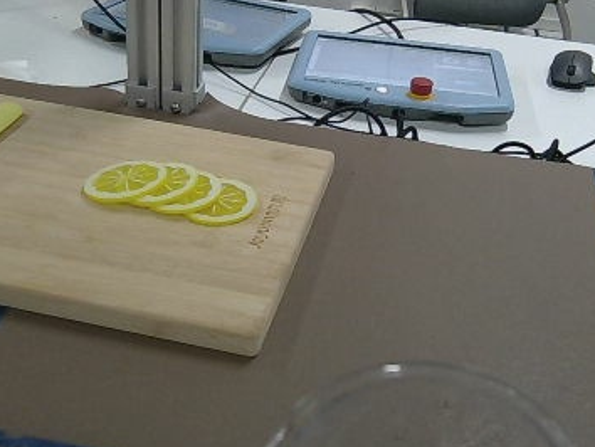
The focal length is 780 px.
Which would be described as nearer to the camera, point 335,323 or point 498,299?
point 335,323

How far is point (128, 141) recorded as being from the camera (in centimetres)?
63.6

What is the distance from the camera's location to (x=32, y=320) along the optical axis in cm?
48.1

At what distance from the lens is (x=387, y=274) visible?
541mm

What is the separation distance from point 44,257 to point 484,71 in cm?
75.5

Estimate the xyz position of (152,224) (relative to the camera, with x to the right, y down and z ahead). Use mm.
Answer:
(-99, 0, 542)

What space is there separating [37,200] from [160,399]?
0.197m

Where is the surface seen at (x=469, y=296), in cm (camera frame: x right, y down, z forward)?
(11.7, 4.9, 52.6)

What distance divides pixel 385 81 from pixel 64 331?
0.659 meters

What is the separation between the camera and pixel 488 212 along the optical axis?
0.619 m

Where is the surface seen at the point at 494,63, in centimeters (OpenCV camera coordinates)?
(28.7, -23.3, 110.1)

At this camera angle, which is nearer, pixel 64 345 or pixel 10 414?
pixel 10 414

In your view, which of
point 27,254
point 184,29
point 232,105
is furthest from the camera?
point 232,105

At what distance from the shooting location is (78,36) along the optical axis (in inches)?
45.52

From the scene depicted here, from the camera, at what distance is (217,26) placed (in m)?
1.156

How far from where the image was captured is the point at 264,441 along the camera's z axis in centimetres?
41.6

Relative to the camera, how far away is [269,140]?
0.682 meters

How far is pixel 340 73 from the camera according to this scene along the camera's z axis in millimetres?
1039

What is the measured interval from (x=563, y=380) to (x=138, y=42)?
446mm

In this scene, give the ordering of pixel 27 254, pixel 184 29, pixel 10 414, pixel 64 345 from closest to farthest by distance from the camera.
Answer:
pixel 10 414
pixel 64 345
pixel 27 254
pixel 184 29

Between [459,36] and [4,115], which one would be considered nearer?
[4,115]

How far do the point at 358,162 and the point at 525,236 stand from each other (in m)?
0.159

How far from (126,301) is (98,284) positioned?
2.4 centimetres
